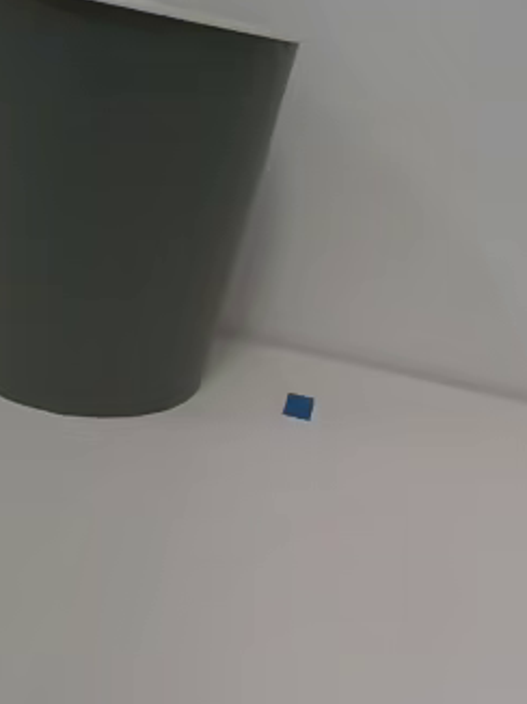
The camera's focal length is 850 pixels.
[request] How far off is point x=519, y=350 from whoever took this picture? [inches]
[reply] 26.3 inches.
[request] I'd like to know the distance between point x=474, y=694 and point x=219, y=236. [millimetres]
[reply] 280 millimetres.
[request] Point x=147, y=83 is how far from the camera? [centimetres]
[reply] 41.8 centimetres.
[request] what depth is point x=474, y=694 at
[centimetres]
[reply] 34.1 centimetres.
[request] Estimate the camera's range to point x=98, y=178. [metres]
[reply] 0.440 metres.
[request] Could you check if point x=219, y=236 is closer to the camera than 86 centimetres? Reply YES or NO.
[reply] YES.
